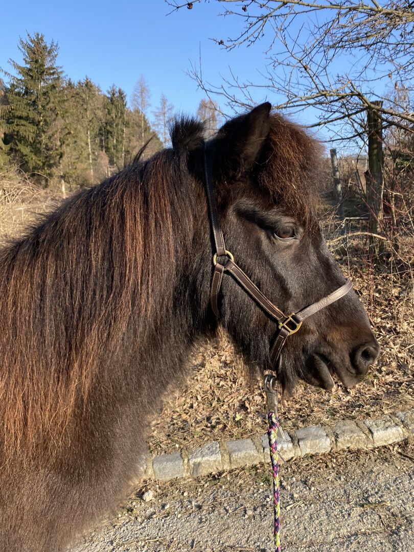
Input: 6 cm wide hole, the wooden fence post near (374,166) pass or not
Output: No.
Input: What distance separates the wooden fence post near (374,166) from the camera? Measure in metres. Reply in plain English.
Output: The wooden fence post near (374,166) sits 3.296 m from the camera.
